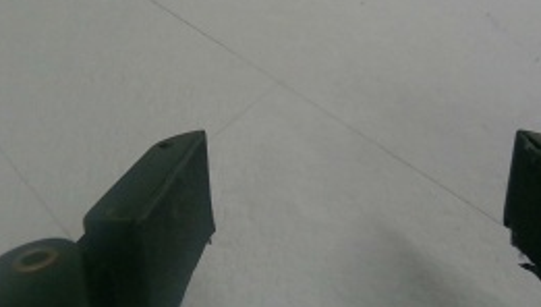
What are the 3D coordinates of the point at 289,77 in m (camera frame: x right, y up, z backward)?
(0.008, 0.031, -0.186)

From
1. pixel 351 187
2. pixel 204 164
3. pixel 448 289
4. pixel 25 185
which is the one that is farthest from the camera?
pixel 25 185

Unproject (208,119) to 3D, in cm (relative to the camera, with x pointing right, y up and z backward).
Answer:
(-2.4, 1.4, -17.9)

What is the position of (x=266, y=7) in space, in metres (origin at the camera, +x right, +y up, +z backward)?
(-0.001, 0.070, -0.214)

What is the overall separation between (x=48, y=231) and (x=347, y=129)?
10.9 centimetres

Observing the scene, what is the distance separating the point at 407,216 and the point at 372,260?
0.062ft

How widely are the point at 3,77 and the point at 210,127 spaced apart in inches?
4.04

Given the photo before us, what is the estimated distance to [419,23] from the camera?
193mm

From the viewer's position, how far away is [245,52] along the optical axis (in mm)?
198

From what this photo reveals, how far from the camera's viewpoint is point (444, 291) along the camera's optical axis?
0.130m

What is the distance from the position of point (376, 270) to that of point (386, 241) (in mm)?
10

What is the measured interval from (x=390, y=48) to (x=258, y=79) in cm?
5.8

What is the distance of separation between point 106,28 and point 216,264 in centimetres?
13.5

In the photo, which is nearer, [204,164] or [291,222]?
[204,164]

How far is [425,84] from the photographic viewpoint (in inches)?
6.83

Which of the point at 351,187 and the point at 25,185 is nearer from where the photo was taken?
the point at 351,187

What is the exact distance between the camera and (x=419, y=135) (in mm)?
160

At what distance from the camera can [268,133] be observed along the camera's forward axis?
171mm

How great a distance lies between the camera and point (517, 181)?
90 mm

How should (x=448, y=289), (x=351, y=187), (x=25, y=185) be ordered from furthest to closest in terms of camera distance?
1. (x=25, y=185)
2. (x=351, y=187)
3. (x=448, y=289)

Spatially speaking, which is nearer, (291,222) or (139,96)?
(291,222)

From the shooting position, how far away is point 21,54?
217mm

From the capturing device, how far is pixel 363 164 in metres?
0.157
